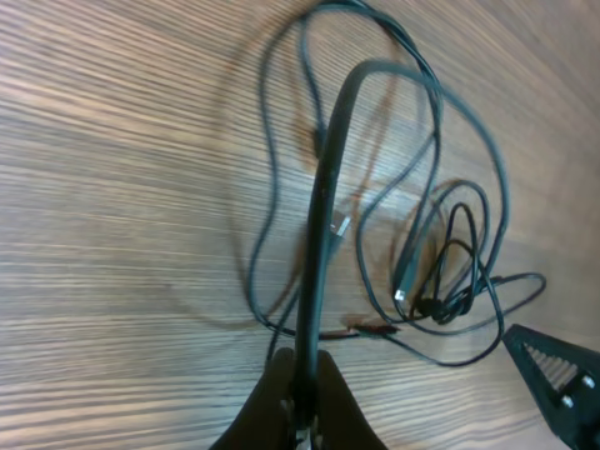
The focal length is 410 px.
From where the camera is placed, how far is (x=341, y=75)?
9.18 inches

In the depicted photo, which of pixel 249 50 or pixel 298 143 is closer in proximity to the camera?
pixel 249 50

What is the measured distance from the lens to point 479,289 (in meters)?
0.379

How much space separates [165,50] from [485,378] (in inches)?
18.00

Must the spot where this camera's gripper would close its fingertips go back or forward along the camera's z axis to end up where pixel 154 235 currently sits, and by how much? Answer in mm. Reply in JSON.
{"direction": "forward", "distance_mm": 105}

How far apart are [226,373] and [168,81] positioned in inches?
6.64

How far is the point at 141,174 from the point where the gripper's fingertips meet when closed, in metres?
0.132

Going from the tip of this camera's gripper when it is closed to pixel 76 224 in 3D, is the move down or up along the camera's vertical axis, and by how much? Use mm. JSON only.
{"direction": "up", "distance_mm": 34}

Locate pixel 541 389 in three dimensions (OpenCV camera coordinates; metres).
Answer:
(0.186, 0.127, 0.306)

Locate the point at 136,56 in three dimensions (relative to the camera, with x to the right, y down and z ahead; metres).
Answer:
(-0.070, -0.072, 0.174)

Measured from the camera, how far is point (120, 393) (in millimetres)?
213

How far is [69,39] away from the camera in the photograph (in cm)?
15.9

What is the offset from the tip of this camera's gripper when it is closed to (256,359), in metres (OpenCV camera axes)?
(-0.028, 0.052, 0.163)

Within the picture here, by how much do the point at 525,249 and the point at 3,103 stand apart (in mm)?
441

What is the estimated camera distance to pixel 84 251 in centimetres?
18.4

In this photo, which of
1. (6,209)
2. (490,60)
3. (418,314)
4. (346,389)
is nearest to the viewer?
(346,389)

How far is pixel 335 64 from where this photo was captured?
8.99 inches

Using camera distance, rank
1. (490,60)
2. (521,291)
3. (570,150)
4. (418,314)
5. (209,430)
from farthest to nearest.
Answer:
(521,291) > (570,150) > (418,314) > (490,60) > (209,430)

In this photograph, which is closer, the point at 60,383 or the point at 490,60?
the point at 60,383

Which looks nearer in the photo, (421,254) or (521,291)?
(421,254)

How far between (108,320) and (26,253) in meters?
0.049

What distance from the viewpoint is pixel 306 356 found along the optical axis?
7.9cm

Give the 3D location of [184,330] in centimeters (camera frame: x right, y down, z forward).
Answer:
(-6.4, 5.8, 22.4)

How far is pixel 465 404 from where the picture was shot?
0.442 meters

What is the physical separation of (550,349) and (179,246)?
11.35 inches

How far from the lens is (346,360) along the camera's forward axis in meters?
0.307

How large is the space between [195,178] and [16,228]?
78 millimetres
